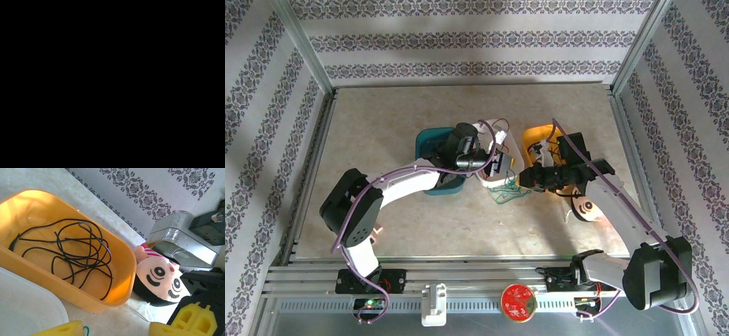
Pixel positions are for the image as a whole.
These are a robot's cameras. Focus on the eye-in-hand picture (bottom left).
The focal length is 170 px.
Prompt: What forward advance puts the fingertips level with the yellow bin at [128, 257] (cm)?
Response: Around 25.2 cm to go.

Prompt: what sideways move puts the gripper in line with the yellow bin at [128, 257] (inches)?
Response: 1.0 in to the right, roughly.

